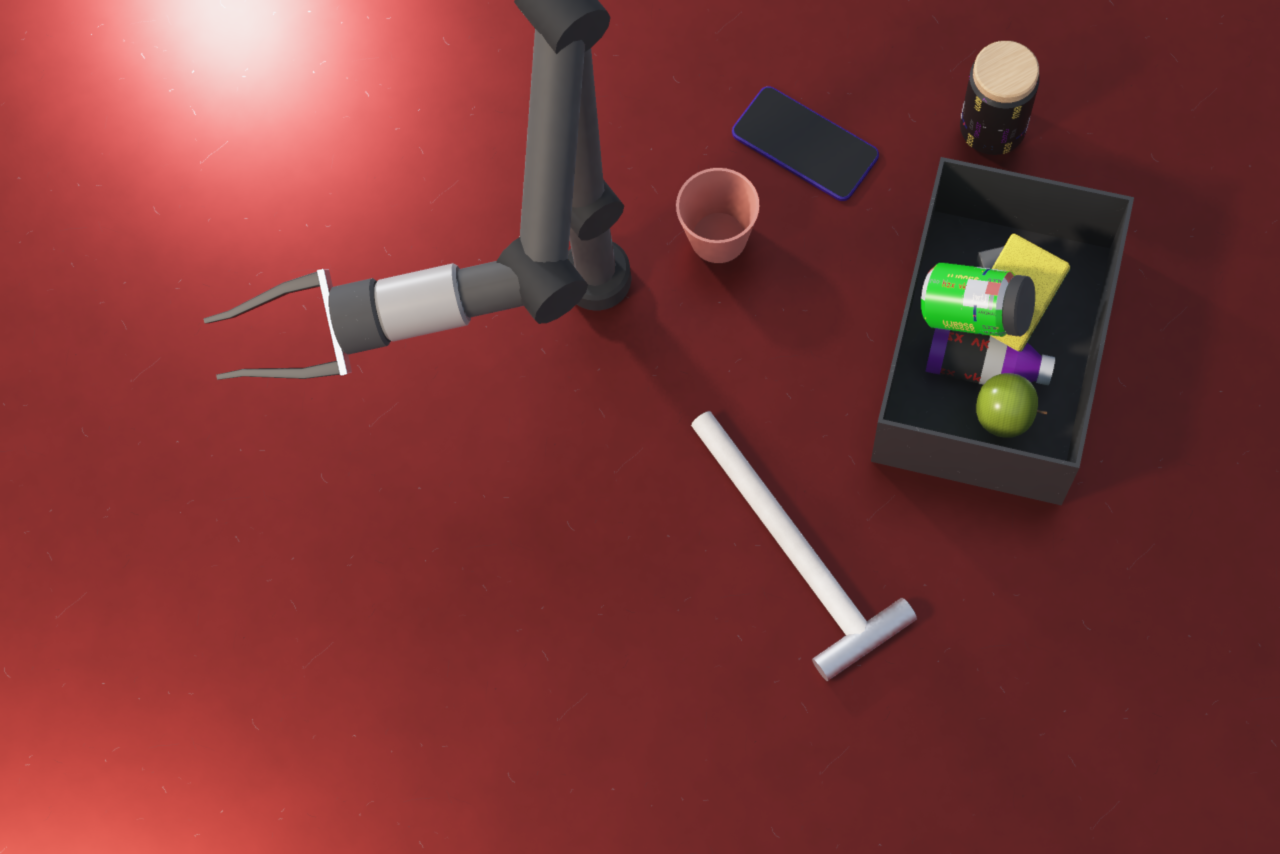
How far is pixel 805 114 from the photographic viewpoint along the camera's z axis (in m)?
2.249

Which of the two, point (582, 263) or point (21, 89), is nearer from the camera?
point (582, 263)

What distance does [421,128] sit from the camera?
2.277 m

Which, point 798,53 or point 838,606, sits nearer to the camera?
point 838,606

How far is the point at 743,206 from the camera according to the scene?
2184 mm

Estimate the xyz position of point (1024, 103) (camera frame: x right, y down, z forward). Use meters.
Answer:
(0.402, -0.338, 2.126)

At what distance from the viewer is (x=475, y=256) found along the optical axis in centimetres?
222.0

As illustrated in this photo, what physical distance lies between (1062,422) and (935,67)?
43.9 cm

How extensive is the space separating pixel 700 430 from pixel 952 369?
0.879 feet

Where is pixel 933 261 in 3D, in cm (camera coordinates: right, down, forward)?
(31.6, -17.8, 218.7)

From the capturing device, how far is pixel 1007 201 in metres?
2.143

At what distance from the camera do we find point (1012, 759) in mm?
2005

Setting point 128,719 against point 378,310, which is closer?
point 378,310

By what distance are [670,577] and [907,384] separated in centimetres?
32.5

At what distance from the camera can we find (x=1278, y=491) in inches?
82.06

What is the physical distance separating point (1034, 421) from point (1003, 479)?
3.62 inches

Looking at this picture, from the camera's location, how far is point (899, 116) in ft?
7.388

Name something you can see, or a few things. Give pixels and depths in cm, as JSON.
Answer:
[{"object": "jar", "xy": [978, 300], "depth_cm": 200.2}]
